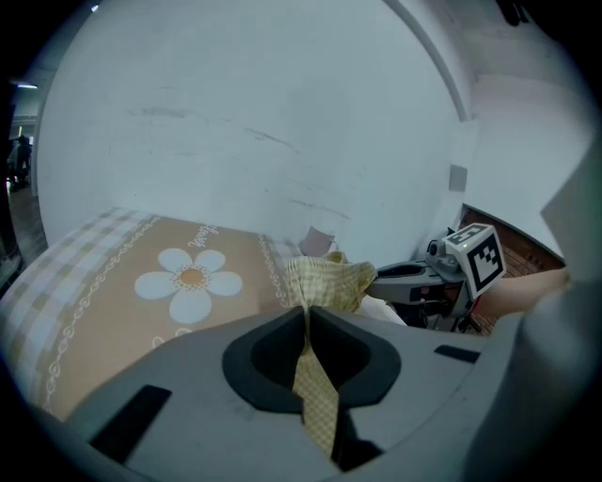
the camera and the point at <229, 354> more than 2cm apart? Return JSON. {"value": true}
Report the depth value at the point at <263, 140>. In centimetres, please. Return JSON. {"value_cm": 33.2}
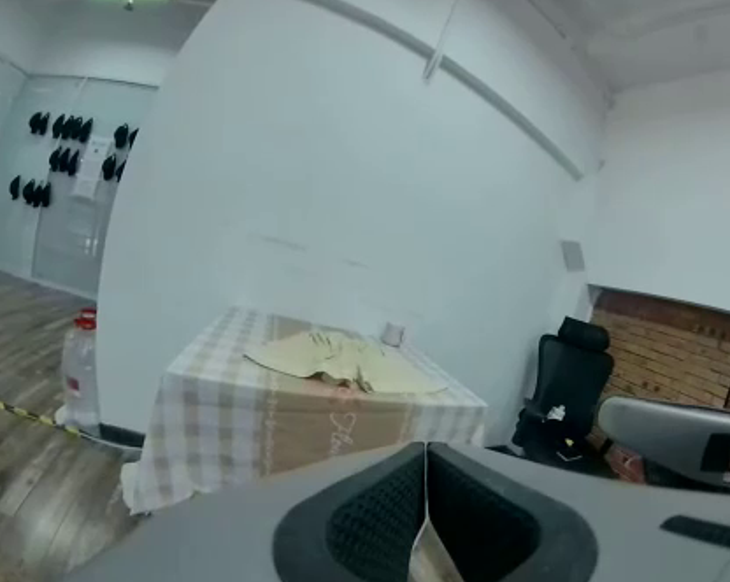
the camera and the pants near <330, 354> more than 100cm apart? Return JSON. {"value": false}
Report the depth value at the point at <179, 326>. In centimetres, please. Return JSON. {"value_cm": 97.5}
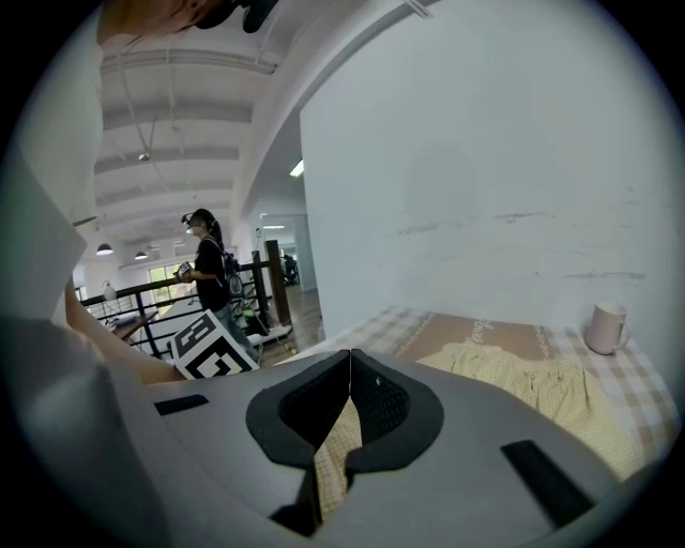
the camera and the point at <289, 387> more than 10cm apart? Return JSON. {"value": false}
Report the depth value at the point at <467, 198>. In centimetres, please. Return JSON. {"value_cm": 36.7}
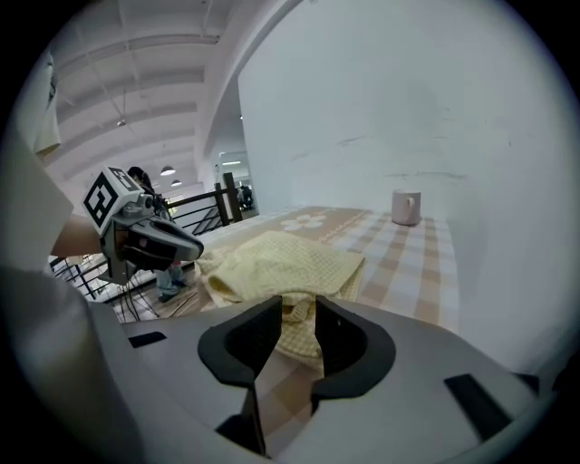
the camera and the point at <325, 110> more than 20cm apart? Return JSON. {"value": true}
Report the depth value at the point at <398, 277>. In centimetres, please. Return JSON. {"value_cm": 16.8}
